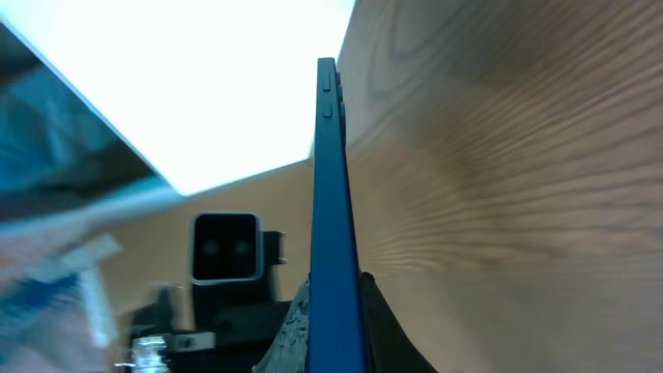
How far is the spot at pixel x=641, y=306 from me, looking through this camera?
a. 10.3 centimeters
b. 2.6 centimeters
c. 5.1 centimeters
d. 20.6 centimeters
d
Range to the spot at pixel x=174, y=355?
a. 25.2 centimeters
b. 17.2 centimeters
b
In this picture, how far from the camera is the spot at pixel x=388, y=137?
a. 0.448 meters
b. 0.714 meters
a
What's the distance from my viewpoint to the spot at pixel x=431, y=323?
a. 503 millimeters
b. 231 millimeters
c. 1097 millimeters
a
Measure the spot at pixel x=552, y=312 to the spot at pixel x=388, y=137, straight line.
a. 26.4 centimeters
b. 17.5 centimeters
a
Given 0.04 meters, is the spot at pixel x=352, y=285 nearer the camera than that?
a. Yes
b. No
b
